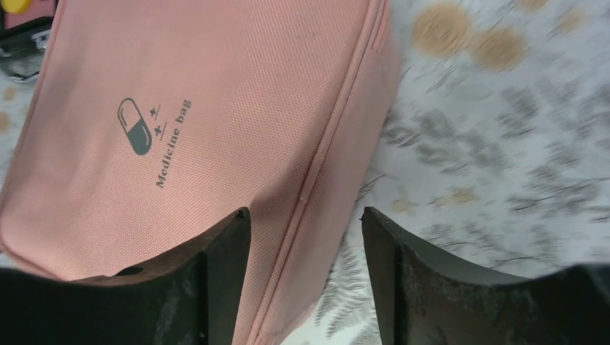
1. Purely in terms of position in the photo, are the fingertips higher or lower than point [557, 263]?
In the photo, the fingertips appear higher than point [557, 263].
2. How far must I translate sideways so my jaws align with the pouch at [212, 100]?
It's 0.050 m to the left.
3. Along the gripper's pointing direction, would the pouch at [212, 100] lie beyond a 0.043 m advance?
Yep
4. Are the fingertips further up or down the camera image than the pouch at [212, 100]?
In the camera image, the fingertips appear further down.
